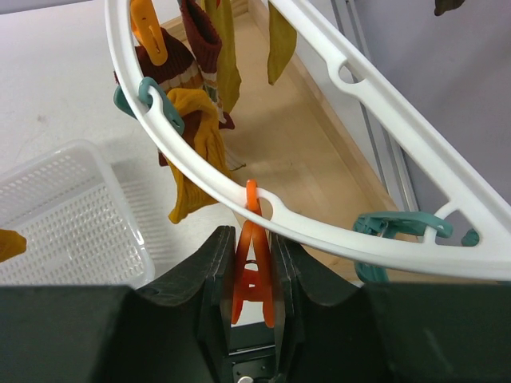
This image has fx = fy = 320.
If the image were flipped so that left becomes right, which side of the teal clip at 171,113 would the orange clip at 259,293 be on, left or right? Left.
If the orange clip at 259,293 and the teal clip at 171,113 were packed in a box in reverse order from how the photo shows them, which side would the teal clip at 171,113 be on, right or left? Right.
